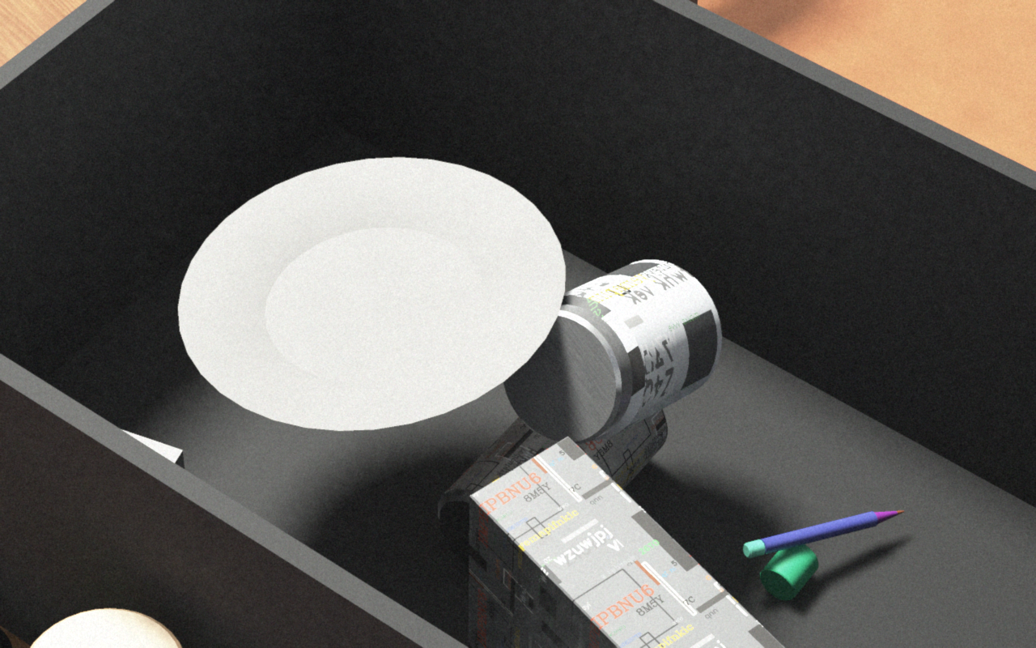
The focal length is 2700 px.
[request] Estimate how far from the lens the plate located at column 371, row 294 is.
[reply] 1.34 metres
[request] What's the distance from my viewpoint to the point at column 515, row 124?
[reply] 1.52 metres
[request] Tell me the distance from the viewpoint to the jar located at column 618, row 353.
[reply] 1.30 metres
